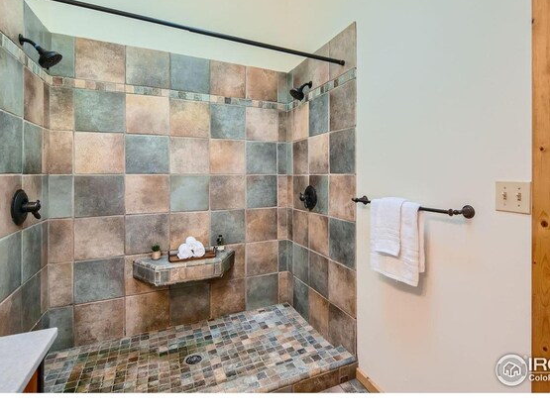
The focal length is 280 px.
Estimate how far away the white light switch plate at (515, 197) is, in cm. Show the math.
Edges: (495, 197), (531, 197)
Physical size: about 12.5 cm
Size in pixels = 531 - 495 = 36 px
Distance = focal length * physical size / size in pixels = 280 * 12.5 / 36 = 97.2 cm
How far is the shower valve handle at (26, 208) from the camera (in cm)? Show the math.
Edges: (19, 188), (19, 226)
Physical size: about 19.9 cm
Size in pixels = 226 - 188 = 38 px
Distance = focal length * physical size / size in pixels = 280 * 19.9 / 38 = 146.6 cm
